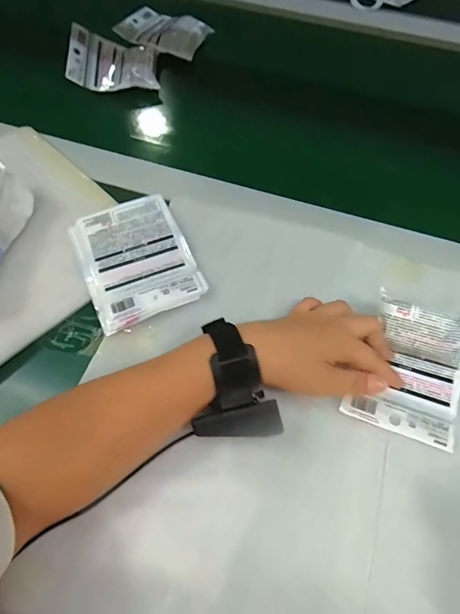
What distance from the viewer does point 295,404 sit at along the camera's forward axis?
1.118 feet

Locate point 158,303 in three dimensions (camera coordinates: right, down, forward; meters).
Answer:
(-0.070, -0.004, 0.376)

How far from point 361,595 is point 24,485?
25.4 cm

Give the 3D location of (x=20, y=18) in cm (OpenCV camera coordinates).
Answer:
(-43.4, -59.6, 79.3)

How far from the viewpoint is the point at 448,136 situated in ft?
2.106

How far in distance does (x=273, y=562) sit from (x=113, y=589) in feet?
0.390

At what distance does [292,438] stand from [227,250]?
202 millimetres

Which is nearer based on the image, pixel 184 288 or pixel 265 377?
pixel 265 377

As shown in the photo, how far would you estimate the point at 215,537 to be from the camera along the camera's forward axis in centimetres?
29.8

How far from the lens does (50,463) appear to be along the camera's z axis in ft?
0.876

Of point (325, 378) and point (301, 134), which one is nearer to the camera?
point (325, 378)

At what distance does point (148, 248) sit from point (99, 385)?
168 millimetres

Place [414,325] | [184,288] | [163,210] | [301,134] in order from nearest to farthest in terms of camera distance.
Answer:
[414,325], [184,288], [163,210], [301,134]

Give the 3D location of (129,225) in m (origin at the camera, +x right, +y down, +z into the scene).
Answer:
(-0.110, -0.089, 0.422)

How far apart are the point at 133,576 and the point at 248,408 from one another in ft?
0.480

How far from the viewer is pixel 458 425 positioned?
13.25 inches

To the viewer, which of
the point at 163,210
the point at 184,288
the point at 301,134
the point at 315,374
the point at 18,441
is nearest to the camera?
the point at 18,441

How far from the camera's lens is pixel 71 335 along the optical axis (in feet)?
1.245

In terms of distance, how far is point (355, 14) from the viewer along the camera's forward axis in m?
0.636

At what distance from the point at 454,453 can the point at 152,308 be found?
0.297 m

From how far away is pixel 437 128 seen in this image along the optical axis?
0.642 meters

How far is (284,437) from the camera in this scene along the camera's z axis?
329 millimetres

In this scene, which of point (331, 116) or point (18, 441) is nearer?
point (18, 441)
